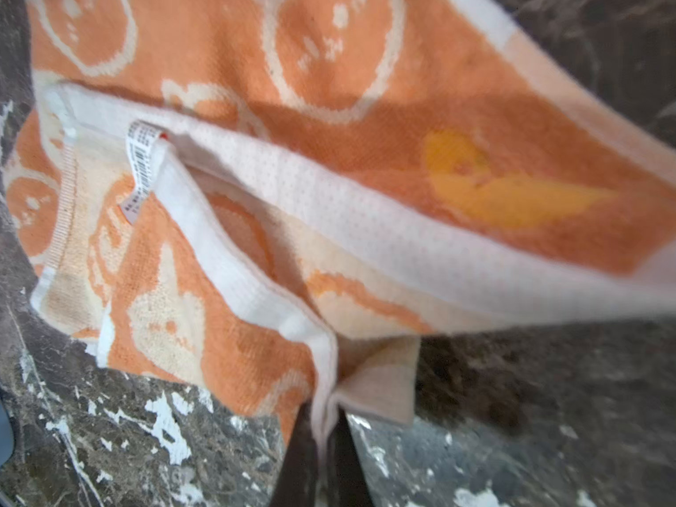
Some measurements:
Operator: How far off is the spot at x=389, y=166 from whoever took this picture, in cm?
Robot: 9.5 cm.
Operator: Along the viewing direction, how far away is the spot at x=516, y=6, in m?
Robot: 0.085 m.
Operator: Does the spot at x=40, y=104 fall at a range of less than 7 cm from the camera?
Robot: No.
